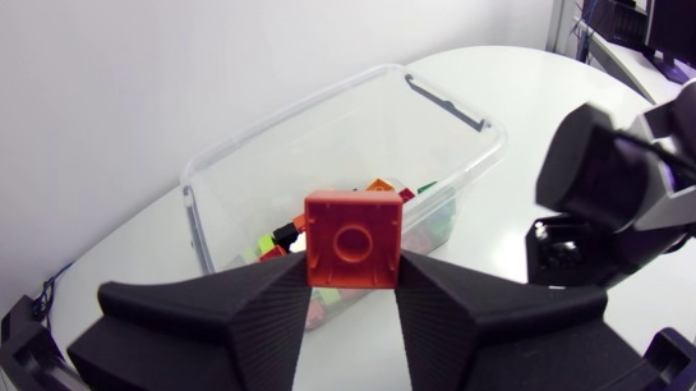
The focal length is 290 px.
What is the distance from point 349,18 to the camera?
0.517 meters

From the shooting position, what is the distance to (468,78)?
59.8 cm

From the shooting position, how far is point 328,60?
56.0cm

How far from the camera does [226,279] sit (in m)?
0.063

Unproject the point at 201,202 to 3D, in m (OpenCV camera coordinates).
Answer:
(-0.147, 0.009, 0.265)

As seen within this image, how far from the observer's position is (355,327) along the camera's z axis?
1.041 ft

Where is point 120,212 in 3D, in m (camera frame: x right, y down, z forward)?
(-0.483, 0.045, 0.477)

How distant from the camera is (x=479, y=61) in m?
0.642

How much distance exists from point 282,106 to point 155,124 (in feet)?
0.865

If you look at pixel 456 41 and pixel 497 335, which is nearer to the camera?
pixel 497 335

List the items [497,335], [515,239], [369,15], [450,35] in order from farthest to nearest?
[450,35], [369,15], [515,239], [497,335]

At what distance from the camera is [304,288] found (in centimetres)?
9.3

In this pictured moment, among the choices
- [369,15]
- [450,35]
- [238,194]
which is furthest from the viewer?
[450,35]

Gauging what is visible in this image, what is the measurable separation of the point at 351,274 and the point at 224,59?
48.3cm

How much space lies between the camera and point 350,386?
273 mm

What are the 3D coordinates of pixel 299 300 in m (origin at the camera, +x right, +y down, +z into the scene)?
(-0.015, 0.033, 0.087)

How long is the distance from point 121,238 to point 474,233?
2.118 ft

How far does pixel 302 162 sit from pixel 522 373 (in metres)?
0.331

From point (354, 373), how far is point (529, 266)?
0.219m

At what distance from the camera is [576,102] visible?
1.631 ft

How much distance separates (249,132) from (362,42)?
413 mm

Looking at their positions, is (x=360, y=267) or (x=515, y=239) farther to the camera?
(x=515, y=239)

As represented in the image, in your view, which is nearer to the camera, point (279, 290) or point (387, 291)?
point (279, 290)
